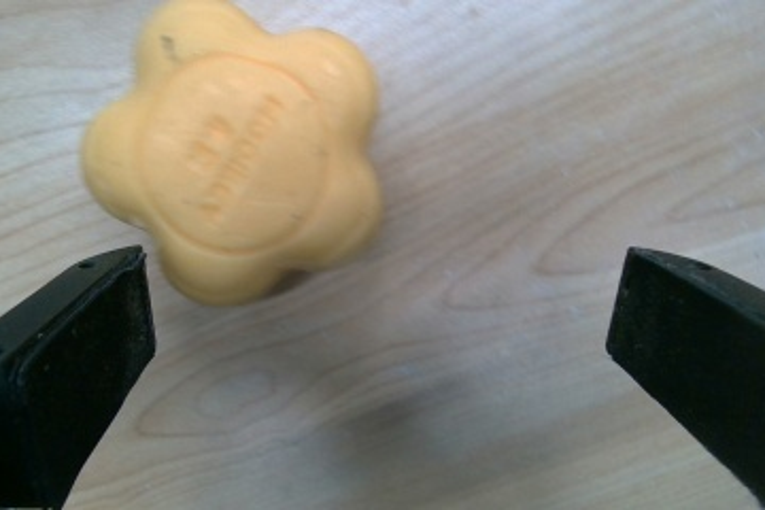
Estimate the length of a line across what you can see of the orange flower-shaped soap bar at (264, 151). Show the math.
True size ≈ 5.8 cm
Edges: (81, 151), (366, 151)
Size in pixels = 366 - 81 = 285 px
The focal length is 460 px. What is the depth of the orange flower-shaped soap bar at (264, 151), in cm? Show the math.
Depth = focal length * true size / size in pixels = 460 * 5.8 / 285 = 9.4 cm
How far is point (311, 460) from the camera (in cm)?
14.1
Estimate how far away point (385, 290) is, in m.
0.131
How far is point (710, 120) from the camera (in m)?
0.123
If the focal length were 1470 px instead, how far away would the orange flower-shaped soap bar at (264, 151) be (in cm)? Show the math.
Depth = focal length * true size / size in pixels = 1470 * 5.8 / 285 = 29.9 cm
